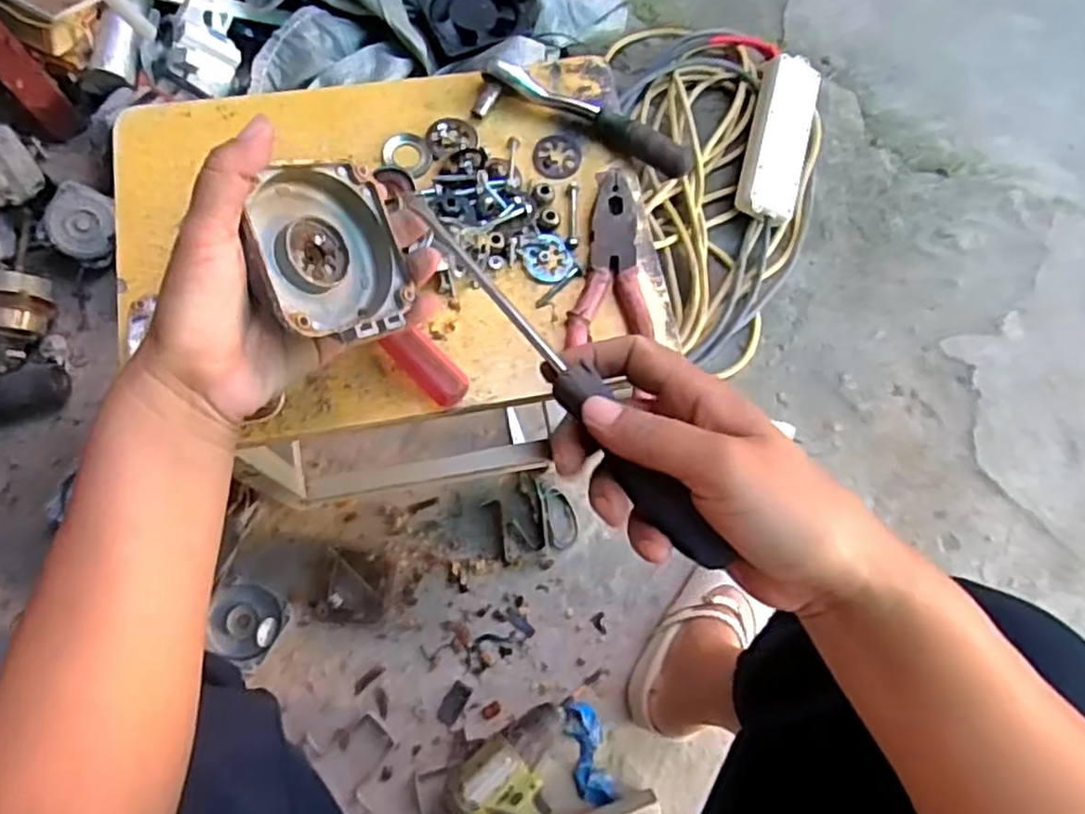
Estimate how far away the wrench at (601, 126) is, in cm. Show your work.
Edges: (485, 66), (690, 168)
Real span parallel to the image plane ≈ 15.3 cm
Span in pixels = sqrt((690 - 485)^2 + (168 - 66)^2) = 229 px
Focal length ≈ 720 px
Distance = focal length * real span / span in pixels = 720 * 15.3 / 229 = 48.1 cm
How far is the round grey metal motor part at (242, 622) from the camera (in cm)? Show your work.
Edges: (246, 582), (246, 661)
Real span parallel to the image plane ≈ 8.7 cm
Span in pixels = 661 - 582 = 79 px
Distance = focal length * real span / span in pixels = 720 * 8.7 / 79 = 79.3 cm
